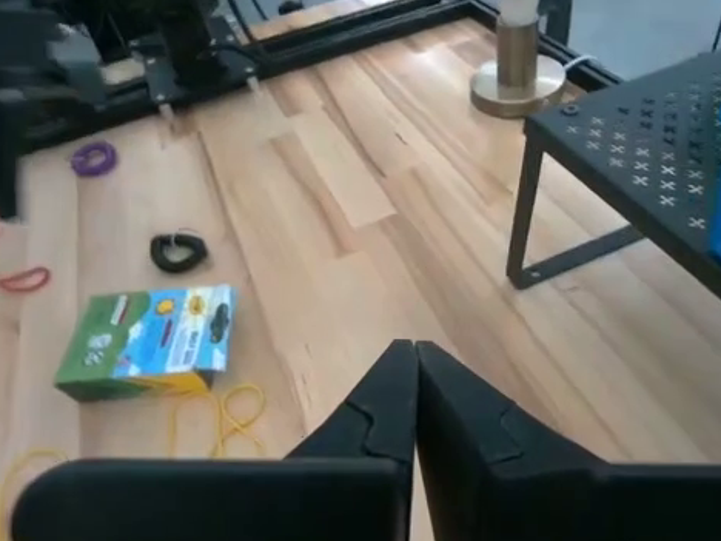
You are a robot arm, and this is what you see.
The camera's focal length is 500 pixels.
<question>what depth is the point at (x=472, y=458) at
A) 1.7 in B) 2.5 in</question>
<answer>B</answer>
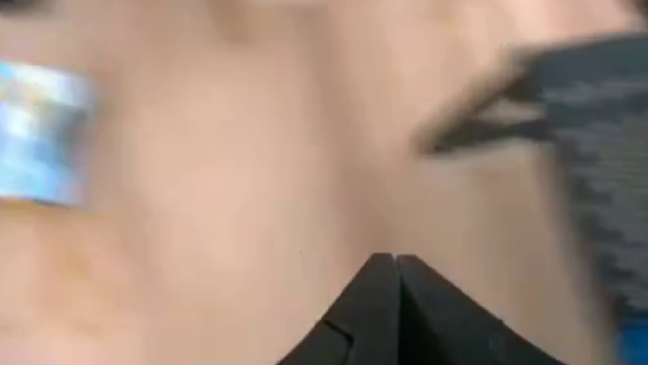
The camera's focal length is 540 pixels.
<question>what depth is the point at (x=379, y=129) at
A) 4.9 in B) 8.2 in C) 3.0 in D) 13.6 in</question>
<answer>D</answer>
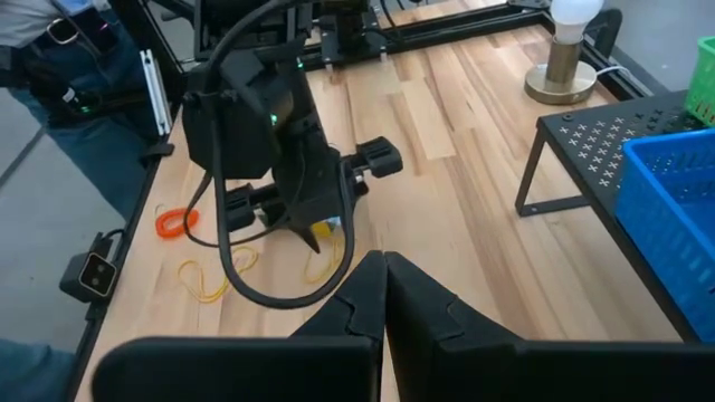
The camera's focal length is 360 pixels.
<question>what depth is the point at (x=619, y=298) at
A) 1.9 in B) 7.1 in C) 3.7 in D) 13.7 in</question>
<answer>D</answer>
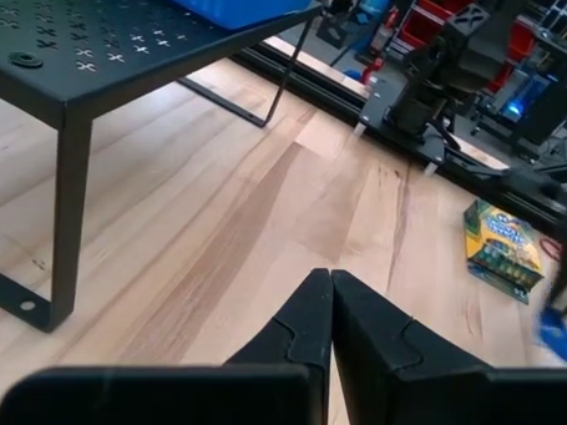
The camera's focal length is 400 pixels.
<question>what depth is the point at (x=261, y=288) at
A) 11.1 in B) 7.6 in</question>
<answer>A</answer>
